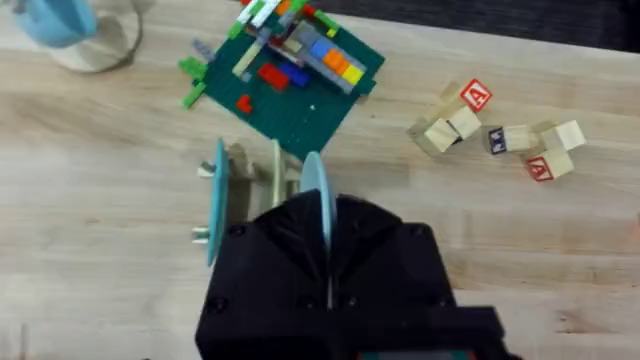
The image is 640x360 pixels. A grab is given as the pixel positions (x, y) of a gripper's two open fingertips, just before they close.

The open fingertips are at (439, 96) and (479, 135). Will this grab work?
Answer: Yes

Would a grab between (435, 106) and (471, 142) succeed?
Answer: Yes

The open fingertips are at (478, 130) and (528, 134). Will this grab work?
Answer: Yes

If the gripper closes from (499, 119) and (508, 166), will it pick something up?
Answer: Yes

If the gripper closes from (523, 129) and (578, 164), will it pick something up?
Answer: Yes

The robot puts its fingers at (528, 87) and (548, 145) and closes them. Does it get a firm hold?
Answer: No

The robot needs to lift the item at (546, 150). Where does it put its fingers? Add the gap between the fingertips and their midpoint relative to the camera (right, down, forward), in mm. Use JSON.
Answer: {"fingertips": [[542, 121], [565, 179]], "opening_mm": 76, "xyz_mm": [280, -30, 446]}

